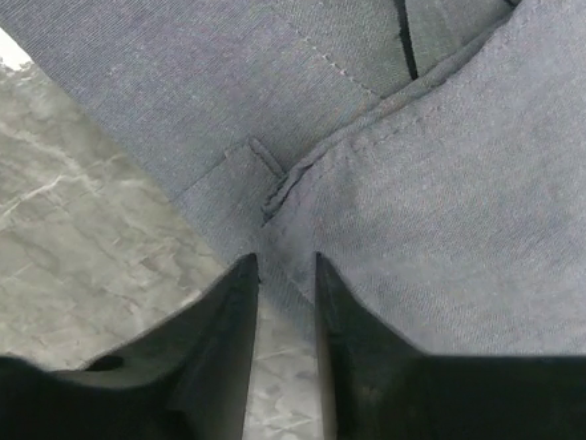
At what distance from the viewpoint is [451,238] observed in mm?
164

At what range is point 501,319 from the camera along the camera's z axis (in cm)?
17.6

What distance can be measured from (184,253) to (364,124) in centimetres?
6.8

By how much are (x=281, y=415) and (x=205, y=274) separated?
2.66 inches

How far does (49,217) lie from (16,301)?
30 mm

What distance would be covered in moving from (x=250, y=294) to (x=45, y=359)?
0.09 m

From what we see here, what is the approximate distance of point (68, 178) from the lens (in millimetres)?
149

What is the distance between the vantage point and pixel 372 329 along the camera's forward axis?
0.09 m

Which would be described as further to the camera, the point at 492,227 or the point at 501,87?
the point at 492,227

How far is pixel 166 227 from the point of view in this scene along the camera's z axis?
16.0 cm

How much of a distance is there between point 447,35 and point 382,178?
4.3cm

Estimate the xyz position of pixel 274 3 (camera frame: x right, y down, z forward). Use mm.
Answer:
(-5, -59, 139)

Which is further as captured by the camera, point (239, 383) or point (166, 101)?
point (166, 101)

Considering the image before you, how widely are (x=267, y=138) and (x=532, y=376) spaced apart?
0.420 ft

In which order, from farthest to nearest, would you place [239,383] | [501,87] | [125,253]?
[125,253] > [501,87] > [239,383]

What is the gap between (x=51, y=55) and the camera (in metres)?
0.14

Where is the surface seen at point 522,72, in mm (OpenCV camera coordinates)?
(62, -40, 137)

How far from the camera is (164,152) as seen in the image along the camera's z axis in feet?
0.49

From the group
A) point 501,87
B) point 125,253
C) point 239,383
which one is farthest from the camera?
point 125,253

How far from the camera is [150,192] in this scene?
0.15 metres

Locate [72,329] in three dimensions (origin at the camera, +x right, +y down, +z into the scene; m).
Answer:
(-0.070, 0.035, 0.168)

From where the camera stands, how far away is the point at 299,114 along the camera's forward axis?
0.502 ft
